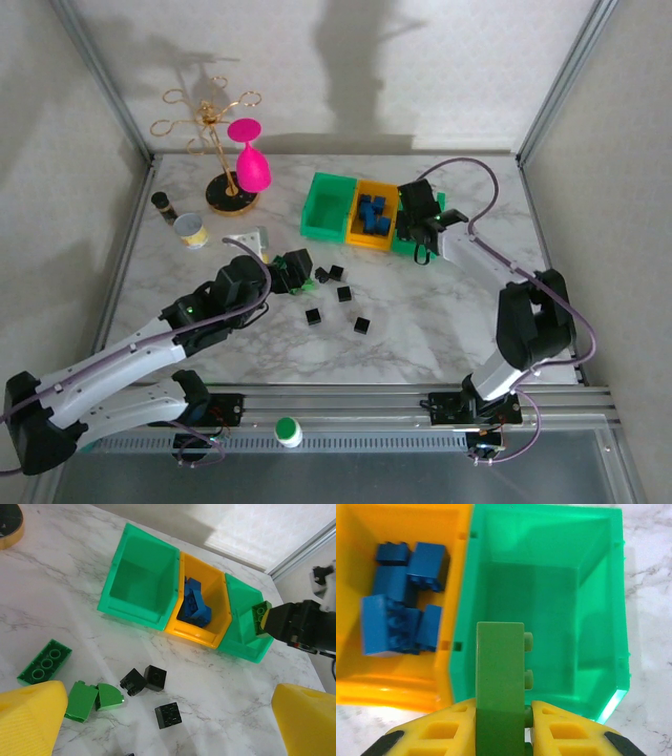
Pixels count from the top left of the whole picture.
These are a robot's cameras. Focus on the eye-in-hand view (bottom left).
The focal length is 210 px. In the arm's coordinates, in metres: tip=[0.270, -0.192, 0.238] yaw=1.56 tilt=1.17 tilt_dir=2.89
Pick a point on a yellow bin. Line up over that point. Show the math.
Yellow bin: pixel (212, 588)
Where the gripper would land: (81, 738)
Error right in the picture ~ 0.212 m
Error up in the picture ~ 0.328 m
Picture right, in the arm's axes = (cos(yaw), sin(yaw)) = (cos(1.56), sin(1.56)) = (0.011, 1.000)
Picture up, in the arm's axes = (-sin(yaw), cos(yaw)) = (-1.000, 0.011)
Move = error right * picture right + error up * picture up = 0.212 * (0.011, 1.000) + 0.328 * (-1.000, 0.011) = (-0.326, 0.216) m
New position = tip + move = (0.270, -0.192) + (-0.326, 0.216) = (-0.056, 0.024) m
Length of the move = sqrt((-0.326)**2 + 0.216**2) = 0.391 m
Lined up to begin with (within 0.02 m)? 0.391 >= 0.02, so no
